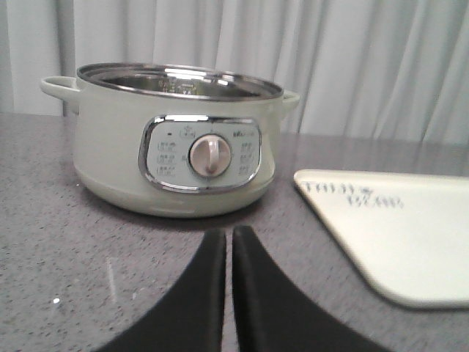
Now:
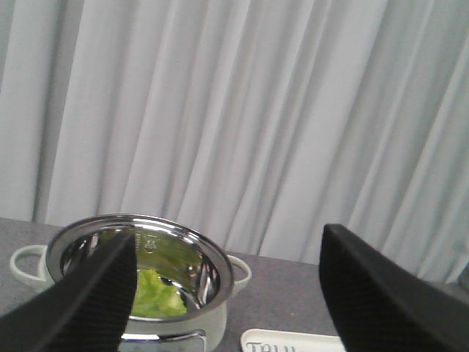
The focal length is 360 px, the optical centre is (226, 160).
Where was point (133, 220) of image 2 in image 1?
[165, 70]
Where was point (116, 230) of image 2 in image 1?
[149, 77]
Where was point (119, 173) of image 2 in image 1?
[142, 58]
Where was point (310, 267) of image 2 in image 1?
[355, 139]
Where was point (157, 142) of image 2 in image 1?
[175, 15]
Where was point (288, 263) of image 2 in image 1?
[331, 137]
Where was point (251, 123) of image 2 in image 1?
out of view
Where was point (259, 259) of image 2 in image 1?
[301, 135]
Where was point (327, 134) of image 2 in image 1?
out of view
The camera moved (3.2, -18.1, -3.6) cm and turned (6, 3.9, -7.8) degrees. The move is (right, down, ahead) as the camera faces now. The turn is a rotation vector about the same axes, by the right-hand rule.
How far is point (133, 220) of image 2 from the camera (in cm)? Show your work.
In image 1: (165, 70)
Lens distortion: small
Corrected for the turn = (165, 70) rotated by (-6, -3.9, 7.8) degrees = (151, 99)
Disparity in y = 99 - 220 = -121 px
Pixels from centre = 99 - 160 = -61 px
Depth = (focal length * move down - pixels from centre * move ahead) / disparity = (360 * (-18.1) - (-61) * (-3.6)) / (-121) = (-6516 - 219.6) / (-121) = -6735.6 / (-121) = 55.7 cm
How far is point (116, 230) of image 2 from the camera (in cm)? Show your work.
In image 1: (149, 77)
Lens distortion: small
Corrected for the turn = (149, 77) rotated by (-6, -3.9, 7.8) degrees = (134, 104)
Disparity in y = 104 - 230 = -126 px
Pixels from centre = 104 - 160 = -56 px
Depth = (focal length * move down - pixels from centre * move ahead) / disparity = (360 * (-18.1) - (-56) * (-3.6)) / (-126) = (-6516 - 201.6) / (-126) = -6717.6 / (-126) = 53.3 cm
